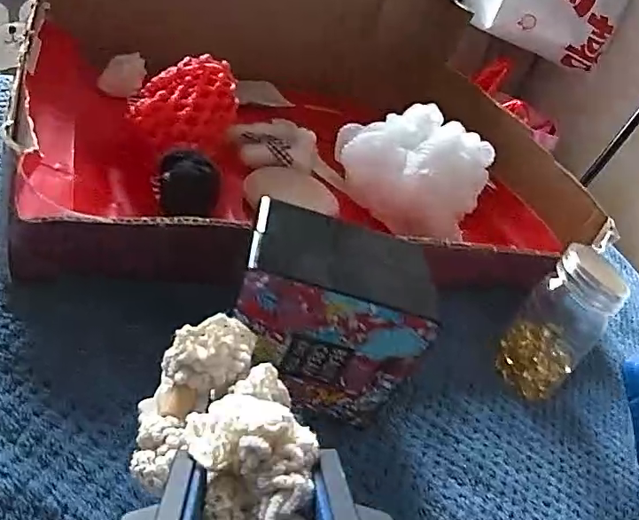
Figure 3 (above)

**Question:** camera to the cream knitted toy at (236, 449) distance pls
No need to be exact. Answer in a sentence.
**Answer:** The camera's distance to the cream knitted toy at (236, 449) comes out to 11 centimetres.

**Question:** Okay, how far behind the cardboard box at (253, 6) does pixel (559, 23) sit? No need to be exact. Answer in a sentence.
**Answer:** Pixel (559, 23) is farther from the camera than the cardboard box at (253, 6) by 59 centimetres.

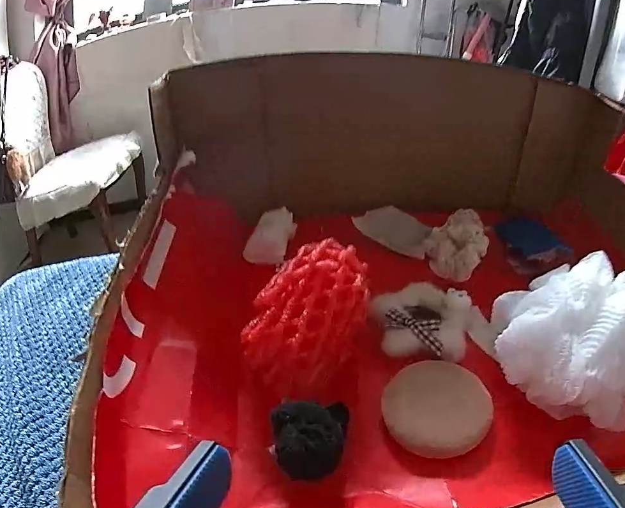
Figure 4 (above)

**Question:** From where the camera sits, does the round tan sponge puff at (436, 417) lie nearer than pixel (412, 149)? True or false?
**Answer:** True.

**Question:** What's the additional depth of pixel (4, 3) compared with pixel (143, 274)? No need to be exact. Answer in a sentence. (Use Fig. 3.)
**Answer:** The distance from the camera to pixel (4, 3) minus the distance to pixel (143, 274) comes out to 115 centimetres.

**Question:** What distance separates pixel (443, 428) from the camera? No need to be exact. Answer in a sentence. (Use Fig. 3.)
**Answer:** Along the camera's viewing axis, pixel (443, 428) is 23 centimetres out.

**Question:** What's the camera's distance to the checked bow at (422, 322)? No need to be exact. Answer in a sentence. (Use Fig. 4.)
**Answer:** The camera is separated from the checked bow at (422, 322) by 21 centimetres.

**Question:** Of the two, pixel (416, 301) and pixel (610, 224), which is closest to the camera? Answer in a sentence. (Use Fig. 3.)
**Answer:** Between pixel (416, 301) and pixel (610, 224), the one more in the foreground is pixel (416, 301).

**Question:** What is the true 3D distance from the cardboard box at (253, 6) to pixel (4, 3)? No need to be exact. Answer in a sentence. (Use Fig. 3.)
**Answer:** As the crow flies, the cardboard box at (253, 6) to pixel (4, 3) is 146 centimetres.

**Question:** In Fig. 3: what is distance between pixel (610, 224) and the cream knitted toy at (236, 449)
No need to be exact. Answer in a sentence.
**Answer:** distance from pixel (610, 224) to the cream knitted toy at (236, 449) is roughly 32 centimetres

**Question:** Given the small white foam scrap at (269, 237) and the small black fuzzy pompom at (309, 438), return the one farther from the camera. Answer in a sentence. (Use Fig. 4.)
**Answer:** When the small white foam scrap at (269, 237) and the small black fuzzy pompom at (309, 438) are compared by camera distance, the farther is the small white foam scrap.

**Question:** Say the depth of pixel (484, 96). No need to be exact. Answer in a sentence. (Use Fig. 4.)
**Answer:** The camera's distance to pixel (484, 96) comes out to 27 centimetres.

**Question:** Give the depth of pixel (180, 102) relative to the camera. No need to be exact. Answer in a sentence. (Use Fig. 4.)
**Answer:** In camera coordinates, pixel (180, 102) has a depth of 27 centimetres.

